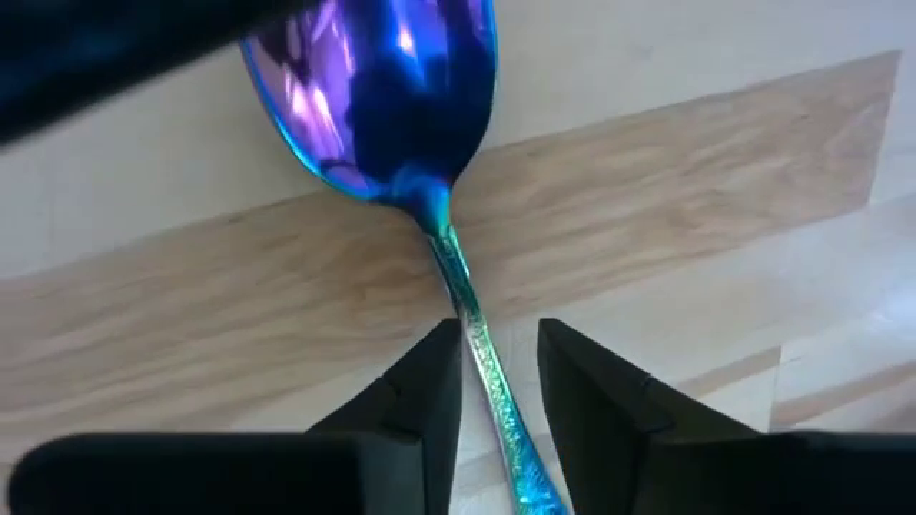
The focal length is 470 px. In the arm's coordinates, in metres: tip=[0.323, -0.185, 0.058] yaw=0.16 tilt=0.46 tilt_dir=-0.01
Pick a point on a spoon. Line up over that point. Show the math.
Spoon: at (417, 159)
Spot straight below the gripper: (480, 319)
Offset right in the image: about -0.017 m
Offset up in the image: about 0.044 m
Image right, in the arm's axes = (cos(yaw), sin(yaw)) = (cos(0.16), sin(0.16)) = (0.987, 0.159)
Image up, in the arm's axes = (-sin(yaw), cos(yaw)) = (-0.159, 0.987)
Move = offset right * image right + offset up * image up = -0.017 * (0.987, 0.159) + 0.044 * (-0.159, 0.987) = (-0.024, 0.041) m
Goal = tip + move = (0.323, -0.185) + (-0.024, 0.041) = (0.299, -0.144) m
Length of the move = sqrt((-0.024)^2 + 0.041^2) = 0.048 m
Already lined up (within 0.02 m)? 0.048 >= 0.02, so no
